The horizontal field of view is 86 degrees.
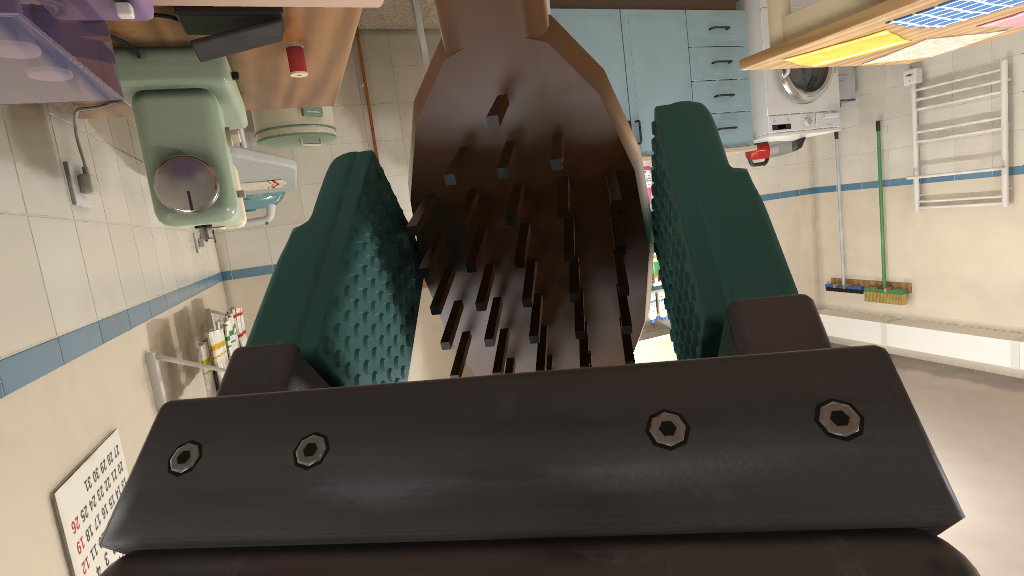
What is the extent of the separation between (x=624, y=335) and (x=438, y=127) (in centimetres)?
6.4

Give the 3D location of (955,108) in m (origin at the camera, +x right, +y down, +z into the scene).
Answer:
(2.680, -1.085, 3.327)

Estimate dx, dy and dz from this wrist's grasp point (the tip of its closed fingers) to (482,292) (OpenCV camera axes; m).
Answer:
(-0.009, 0.023, -0.007)

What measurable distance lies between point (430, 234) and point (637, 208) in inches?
1.91

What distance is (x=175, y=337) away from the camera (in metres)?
1.684

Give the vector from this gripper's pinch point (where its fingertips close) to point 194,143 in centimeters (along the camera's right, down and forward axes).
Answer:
(-49.8, -20.3, 73.0)

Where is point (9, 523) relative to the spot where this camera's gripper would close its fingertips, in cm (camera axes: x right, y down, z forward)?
(-63.1, 31.6, 55.9)

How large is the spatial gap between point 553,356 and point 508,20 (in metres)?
0.082

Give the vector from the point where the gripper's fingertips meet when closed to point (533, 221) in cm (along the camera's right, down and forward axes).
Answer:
(0.2, 0.7, -0.2)

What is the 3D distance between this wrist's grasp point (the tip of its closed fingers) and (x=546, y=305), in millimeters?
29

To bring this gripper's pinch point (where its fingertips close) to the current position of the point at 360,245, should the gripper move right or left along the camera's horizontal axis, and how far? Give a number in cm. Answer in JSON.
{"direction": "left", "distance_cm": 3.3}

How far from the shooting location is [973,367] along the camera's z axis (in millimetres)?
3476

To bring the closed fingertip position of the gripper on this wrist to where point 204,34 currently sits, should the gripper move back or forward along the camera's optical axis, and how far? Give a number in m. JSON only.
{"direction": "forward", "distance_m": 0.641}

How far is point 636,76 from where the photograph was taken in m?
2.994

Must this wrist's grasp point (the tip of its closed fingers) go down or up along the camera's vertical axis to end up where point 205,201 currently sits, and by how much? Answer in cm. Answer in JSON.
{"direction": "up", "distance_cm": 11.1}

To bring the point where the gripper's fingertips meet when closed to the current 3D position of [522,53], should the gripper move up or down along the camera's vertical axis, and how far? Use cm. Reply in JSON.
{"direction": "up", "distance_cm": 2.4}

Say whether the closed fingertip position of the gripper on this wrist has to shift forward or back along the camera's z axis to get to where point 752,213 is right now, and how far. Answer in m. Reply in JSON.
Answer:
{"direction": "back", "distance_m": 0.043}

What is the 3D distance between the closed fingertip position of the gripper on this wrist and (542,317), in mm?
32

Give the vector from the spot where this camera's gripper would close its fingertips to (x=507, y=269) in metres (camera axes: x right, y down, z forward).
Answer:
(-0.004, 0.018, 0.005)

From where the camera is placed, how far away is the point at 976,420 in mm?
2809
